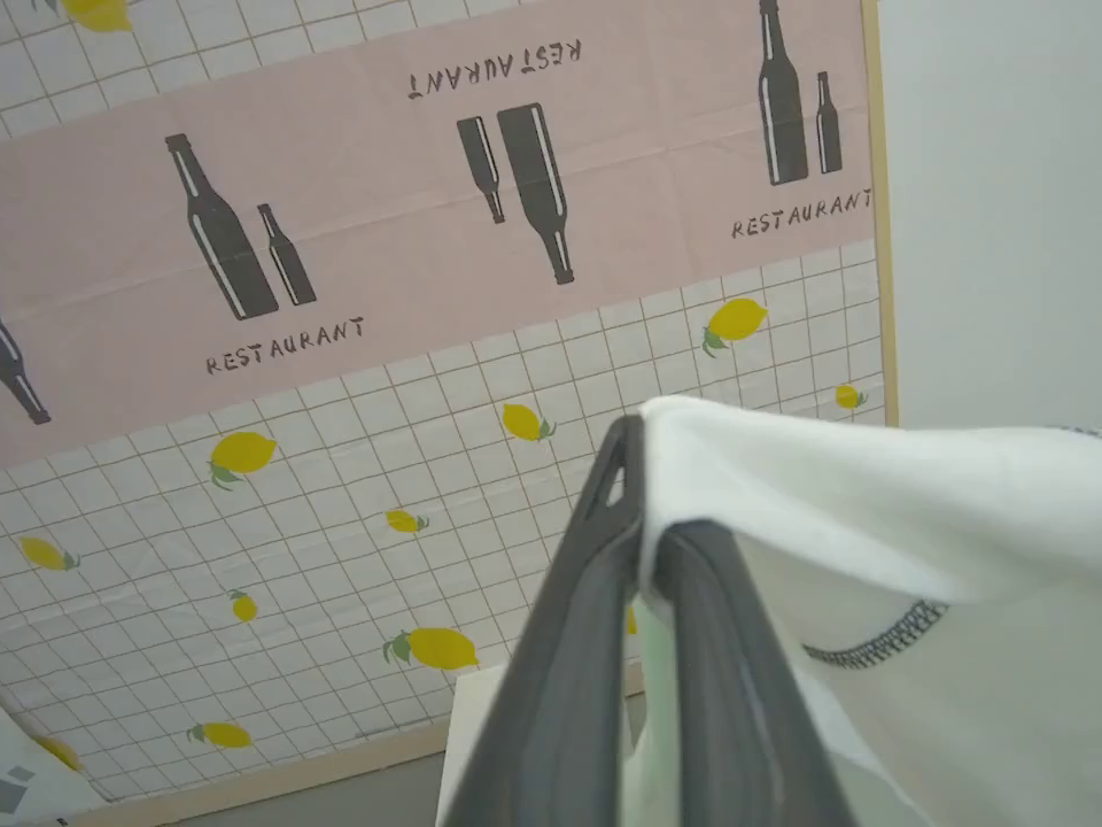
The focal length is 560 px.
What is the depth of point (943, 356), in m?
0.960
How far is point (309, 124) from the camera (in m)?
0.537
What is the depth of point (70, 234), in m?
0.531
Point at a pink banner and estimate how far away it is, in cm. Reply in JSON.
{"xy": [538, 162], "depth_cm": 58.7}
